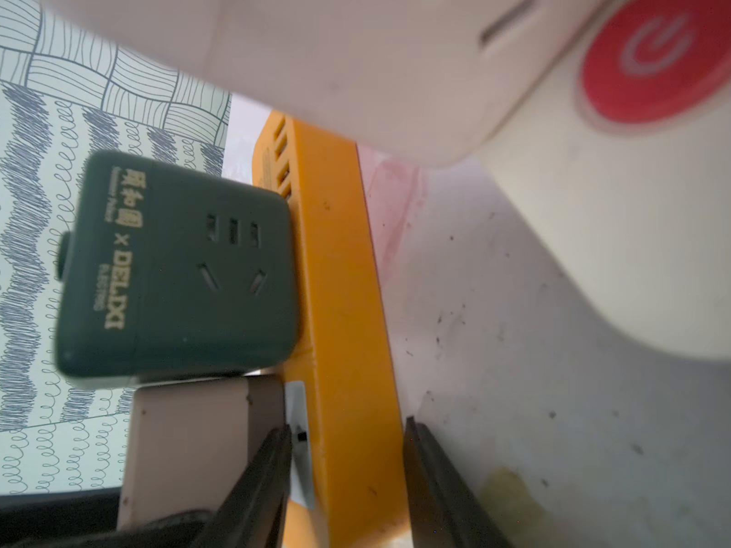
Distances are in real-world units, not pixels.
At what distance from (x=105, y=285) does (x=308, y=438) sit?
0.215 ft

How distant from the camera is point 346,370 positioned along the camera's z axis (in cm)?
9.8

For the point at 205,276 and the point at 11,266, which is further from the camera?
the point at 11,266

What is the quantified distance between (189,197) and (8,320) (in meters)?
0.403

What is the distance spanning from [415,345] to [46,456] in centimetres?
53.0

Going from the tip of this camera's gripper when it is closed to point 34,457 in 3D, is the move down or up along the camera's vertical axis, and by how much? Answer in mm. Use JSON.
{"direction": "down", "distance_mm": 164}

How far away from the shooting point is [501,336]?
0.082 metres

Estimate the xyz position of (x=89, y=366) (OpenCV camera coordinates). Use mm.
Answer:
(-59, 18, 61)

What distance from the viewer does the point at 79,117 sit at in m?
0.289

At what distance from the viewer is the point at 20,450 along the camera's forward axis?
34.4cm

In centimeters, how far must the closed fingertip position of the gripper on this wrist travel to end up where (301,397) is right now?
1.9

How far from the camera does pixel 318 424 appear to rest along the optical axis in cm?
8.9

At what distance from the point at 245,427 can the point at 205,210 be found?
6.3 cm

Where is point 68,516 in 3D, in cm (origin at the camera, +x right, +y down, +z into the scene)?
(-8.9, 6.7, 8.6)

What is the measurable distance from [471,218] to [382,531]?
0.087 m

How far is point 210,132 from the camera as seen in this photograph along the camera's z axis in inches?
14.29

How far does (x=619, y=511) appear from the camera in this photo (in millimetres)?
63

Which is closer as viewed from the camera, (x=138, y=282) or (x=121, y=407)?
(x=138, y=282)

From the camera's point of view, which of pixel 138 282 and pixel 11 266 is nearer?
pixel 138 282

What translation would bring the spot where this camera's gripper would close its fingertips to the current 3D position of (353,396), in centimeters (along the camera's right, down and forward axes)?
(0.2, -1.3, 0.1)

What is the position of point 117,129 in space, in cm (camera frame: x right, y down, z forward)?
(-26.8, -14.6, 30.9)

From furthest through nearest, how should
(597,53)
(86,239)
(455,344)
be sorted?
(455,344) > (86,239) > (597,53)

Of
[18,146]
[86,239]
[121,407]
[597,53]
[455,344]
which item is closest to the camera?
[597,53]

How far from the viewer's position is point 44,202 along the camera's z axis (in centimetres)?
29.1

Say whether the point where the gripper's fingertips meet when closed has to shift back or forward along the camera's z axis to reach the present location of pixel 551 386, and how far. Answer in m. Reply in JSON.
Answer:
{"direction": "back", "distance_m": 0.023}

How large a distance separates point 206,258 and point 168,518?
64mm

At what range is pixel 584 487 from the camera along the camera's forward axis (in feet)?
0.221
